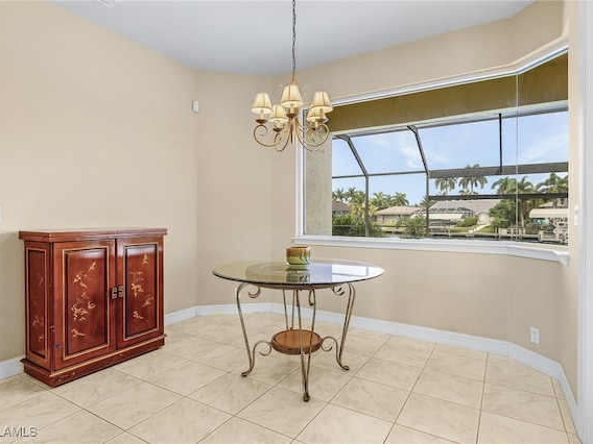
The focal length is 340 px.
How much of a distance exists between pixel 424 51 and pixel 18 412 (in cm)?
416

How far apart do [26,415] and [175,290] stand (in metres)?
1.84

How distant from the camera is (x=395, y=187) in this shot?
3.62m

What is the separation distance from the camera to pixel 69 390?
2.31 metres

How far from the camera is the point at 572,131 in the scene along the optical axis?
2159mm

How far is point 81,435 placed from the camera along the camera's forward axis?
1840mm

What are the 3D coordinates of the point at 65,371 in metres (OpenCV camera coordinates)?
(-1.60, 1.04, 2.38)

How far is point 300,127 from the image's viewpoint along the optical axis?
2.57m

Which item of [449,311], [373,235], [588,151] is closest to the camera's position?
[588,151]

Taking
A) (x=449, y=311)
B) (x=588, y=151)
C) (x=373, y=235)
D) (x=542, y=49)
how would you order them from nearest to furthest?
(x=588, y=151), (x=542, y=49), (x=449, y=311), (x=373, y=235)

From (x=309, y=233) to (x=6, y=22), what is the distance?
3.18m

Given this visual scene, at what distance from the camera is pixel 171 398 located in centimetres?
221

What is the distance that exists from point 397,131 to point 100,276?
120 inches

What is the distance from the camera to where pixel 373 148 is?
3.76m

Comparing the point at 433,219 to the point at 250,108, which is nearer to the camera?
the point at 433,219

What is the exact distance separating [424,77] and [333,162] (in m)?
1.28

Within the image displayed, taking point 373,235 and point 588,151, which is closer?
point 588,151

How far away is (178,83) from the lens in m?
3.80

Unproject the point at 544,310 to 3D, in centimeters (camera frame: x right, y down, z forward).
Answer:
(184, 65, 253)

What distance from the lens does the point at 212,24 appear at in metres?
3.04

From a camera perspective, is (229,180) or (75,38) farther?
(229,180)

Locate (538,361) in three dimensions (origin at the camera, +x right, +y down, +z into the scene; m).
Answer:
(1.83, 1.05, 2.59)

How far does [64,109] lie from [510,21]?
3.77 m
